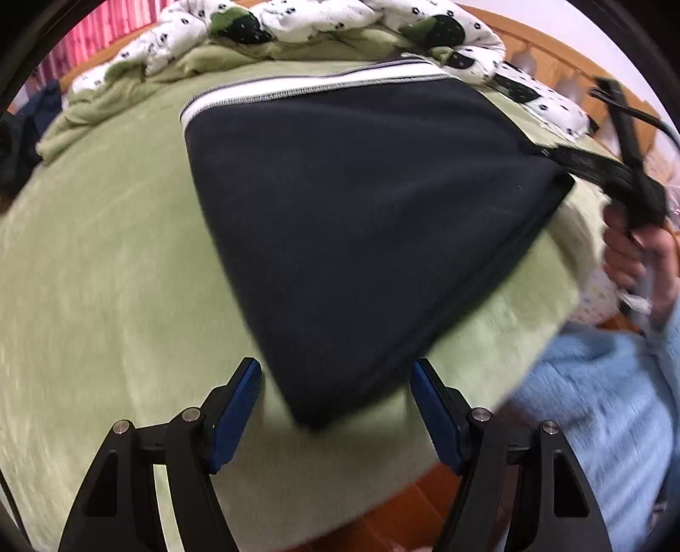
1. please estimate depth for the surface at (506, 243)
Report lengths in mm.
Roughly 157mm from the viewpoint.
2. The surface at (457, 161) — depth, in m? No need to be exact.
Depth: 0.17m.
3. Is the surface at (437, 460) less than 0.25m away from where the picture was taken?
yep
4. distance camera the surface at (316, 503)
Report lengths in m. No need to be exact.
The depth is 0.10m.
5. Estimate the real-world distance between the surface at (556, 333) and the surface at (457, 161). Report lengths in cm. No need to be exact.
About 16cm.
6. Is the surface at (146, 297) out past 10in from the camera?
nope
